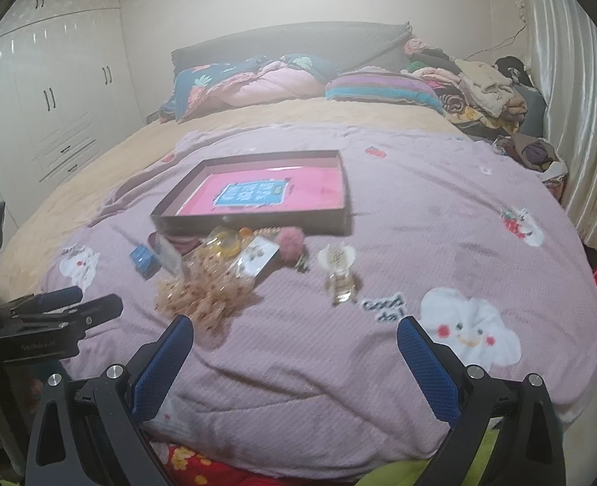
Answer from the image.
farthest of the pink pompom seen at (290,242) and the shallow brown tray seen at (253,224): The shallow brown tray.
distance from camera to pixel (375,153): 530 mm.
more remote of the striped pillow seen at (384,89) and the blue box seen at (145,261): The striped pillow.
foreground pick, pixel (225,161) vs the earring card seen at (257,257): The earring card seen at (257,257).
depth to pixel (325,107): 1017 mm.
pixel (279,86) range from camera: 1212 mm.
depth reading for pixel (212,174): 531 mm.
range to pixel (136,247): 319 mm.
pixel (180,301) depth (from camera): 249 mm.
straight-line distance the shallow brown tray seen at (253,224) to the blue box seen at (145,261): 163 mm.
